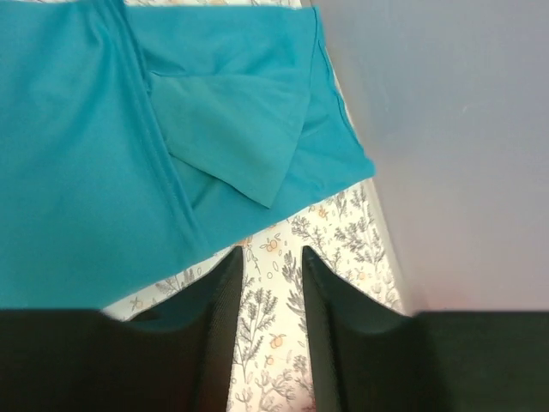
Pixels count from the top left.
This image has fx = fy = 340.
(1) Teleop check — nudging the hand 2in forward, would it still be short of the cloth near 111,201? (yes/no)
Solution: yes
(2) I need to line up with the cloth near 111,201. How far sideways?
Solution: left by 5.1in
